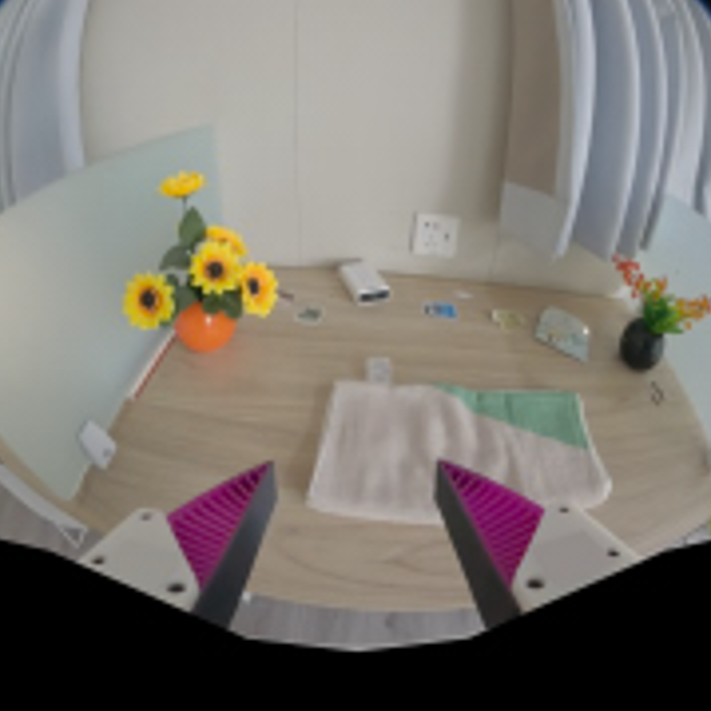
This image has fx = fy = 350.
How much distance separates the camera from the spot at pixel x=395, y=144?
0.541 m
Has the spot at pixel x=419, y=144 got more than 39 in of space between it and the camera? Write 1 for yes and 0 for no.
0
